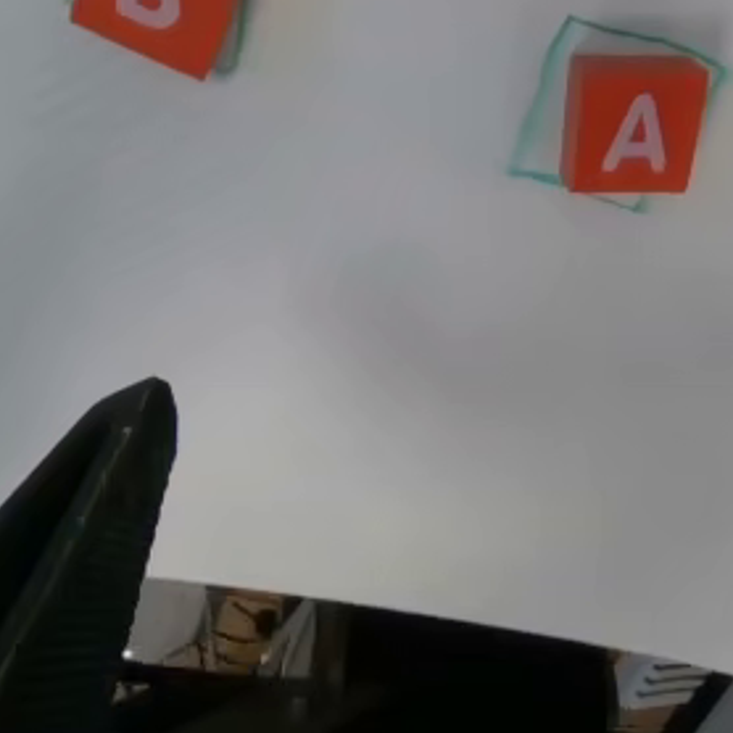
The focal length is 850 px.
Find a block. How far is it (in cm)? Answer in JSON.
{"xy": [634, 90], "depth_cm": 19.4}
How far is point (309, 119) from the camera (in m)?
0.209
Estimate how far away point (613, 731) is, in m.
0.428
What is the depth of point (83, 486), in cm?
9.6
